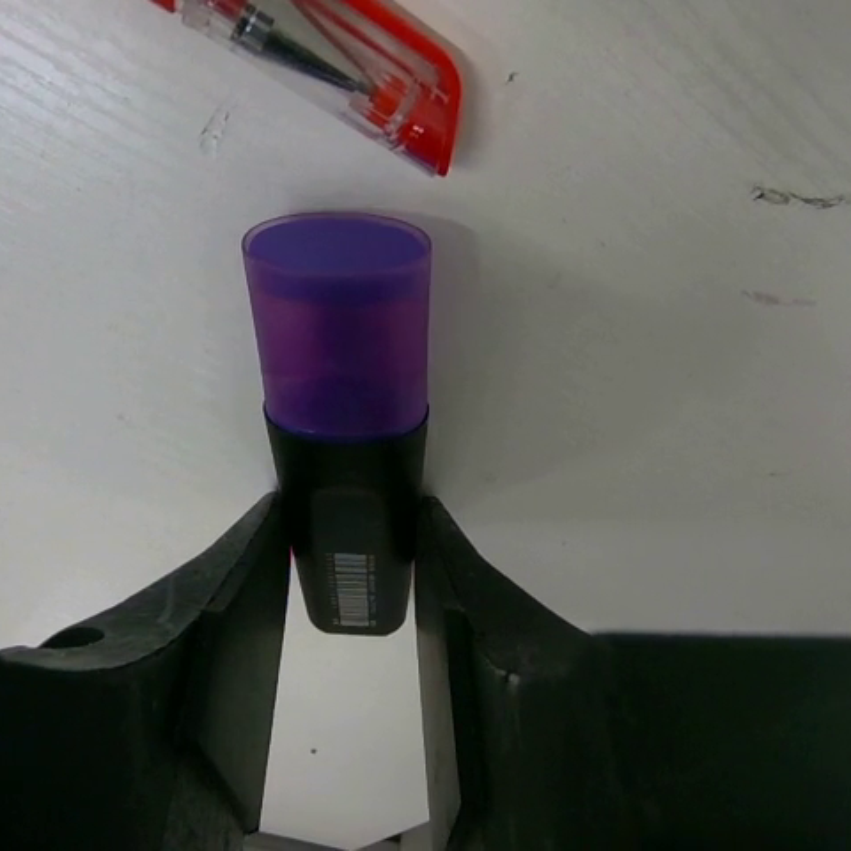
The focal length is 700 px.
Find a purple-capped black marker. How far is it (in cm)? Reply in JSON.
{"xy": [337, 279], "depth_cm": 9.1}
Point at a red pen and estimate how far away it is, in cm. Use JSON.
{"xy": [357, 57], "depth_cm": 8.1}
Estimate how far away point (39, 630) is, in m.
0.20
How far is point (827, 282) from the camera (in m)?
0.10
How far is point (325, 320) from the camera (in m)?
0.10
